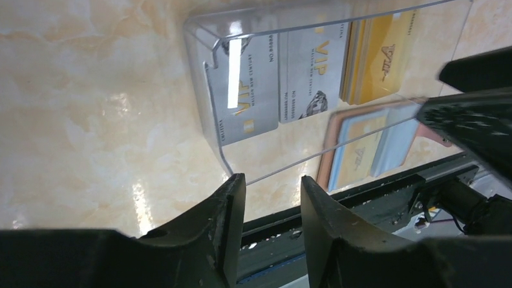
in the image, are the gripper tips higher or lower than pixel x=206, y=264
higher
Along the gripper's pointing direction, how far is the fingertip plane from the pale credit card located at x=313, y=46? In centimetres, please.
11.0
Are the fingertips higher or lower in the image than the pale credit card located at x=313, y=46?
lower
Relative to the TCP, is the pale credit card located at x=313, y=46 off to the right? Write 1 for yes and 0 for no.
1
